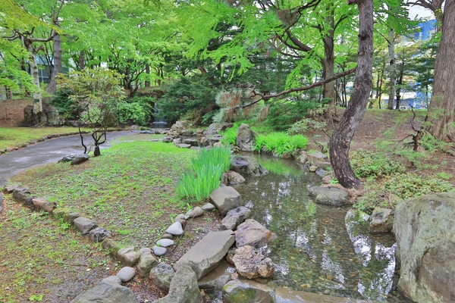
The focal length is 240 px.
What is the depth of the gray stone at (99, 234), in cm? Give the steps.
Opposite edges: (88, 234), (111, 234)
Real span ≈ 26.0 cm
Apparent span = 111 - 88 = 23 px
Depth = focal length · real span / apparent span = 240 · 26.0 / 23 = 271.3 cm
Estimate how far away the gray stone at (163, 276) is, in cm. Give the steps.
Opposite edges: (167, 263), (158, 288)
Real span ≈ 23.5 cm
Apparent span = √((167 - 158)² + (288 - 263)²) = 27 px
Depth = focal length · real span / apparent span = 240 · 23.5 / 27 = 208.9 cm
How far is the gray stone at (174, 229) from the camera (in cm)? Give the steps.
Opposite edges: (165, 230), (183, 230)
Real span ≈ 21.3 cm
Apparent span = 183 - 165 = 18 px
Depth = focal length · real span / apparent span = 240 · 21.3 / 18 = 284.0 cm
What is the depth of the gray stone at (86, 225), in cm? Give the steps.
Opposite edges: (76, 230), (91, 220)
Real span ≈ 21.7 cm
Apparent span = √((91 - 76)² + (230 - 220)²) = 18 px
Depth = focal length · real span / apparent span = 240 · 21.7 / 18 = 289.3 cm
